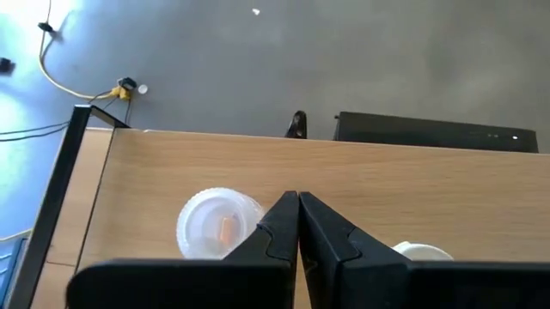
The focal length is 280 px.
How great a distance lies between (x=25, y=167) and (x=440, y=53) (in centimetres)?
197.9

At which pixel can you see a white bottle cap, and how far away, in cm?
(218, 225), 10.9 cm

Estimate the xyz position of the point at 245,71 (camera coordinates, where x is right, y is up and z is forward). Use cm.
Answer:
(-15.0, 40.7, 132.9)

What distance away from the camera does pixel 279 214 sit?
0.271ft

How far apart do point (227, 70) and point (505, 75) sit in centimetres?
121.6

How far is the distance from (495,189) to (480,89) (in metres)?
1.271

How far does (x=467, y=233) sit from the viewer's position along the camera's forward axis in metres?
0.149

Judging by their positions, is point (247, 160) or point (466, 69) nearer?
point (247, 160)

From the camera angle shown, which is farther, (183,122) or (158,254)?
(183,122)

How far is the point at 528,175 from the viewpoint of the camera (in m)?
0.152

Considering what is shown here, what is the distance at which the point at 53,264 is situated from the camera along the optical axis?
168 millimetres

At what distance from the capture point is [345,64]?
1.271m

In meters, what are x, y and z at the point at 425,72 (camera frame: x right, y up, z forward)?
(0.650, 0.368, 1.206)

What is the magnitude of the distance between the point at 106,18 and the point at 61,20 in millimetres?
274

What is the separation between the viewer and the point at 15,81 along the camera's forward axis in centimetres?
147.7

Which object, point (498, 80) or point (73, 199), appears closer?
point (73, 199)

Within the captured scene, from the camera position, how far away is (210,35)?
1424 millimetres

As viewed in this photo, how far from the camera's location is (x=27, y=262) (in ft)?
0.443
